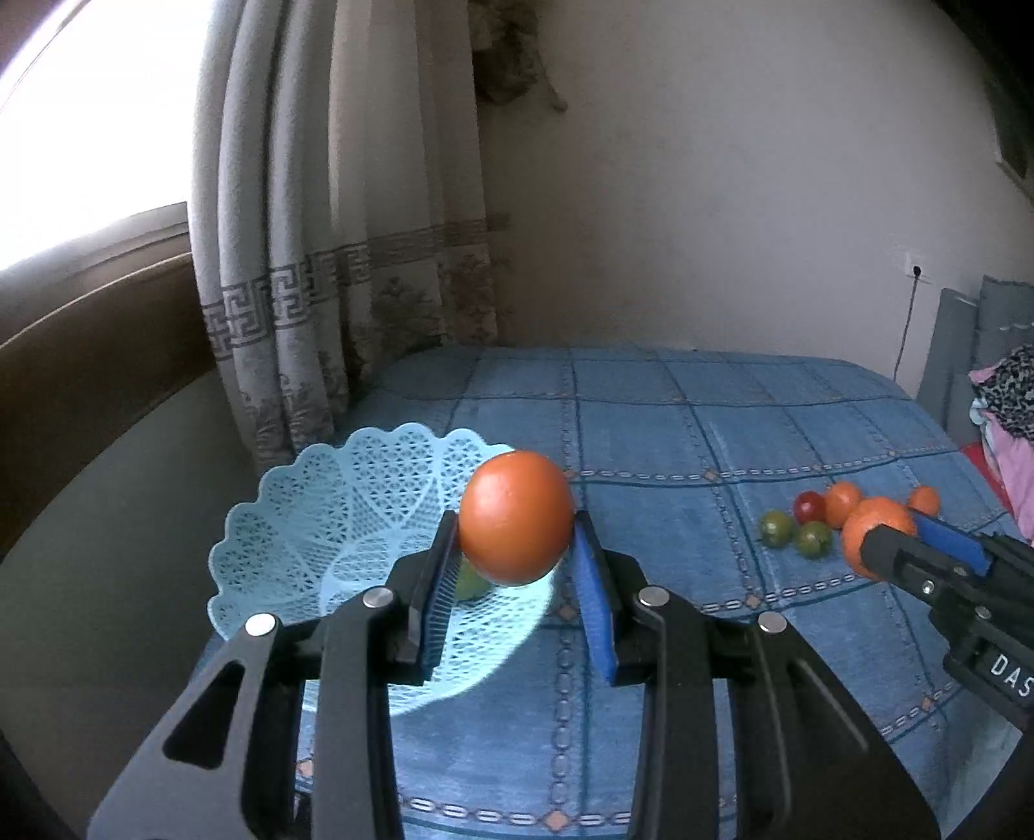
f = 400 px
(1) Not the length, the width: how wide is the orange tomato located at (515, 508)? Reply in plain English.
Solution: The orange tomato located at (515, 508): about 3.3 cm.
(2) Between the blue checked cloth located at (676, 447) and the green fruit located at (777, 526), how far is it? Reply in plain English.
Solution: Just about 13.3 cm.
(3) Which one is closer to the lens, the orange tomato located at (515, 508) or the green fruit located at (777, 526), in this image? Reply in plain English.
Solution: It's the orange tomato.
